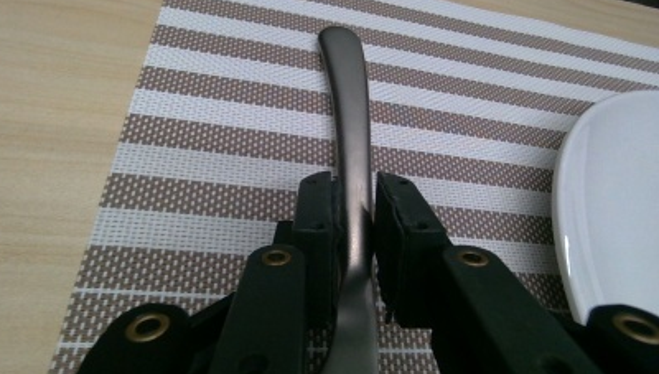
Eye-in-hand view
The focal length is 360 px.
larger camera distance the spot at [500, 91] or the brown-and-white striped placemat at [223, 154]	the spot at [500, 91]
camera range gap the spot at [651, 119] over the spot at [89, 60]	35mm
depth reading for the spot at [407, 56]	164mm
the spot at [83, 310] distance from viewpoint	88mm
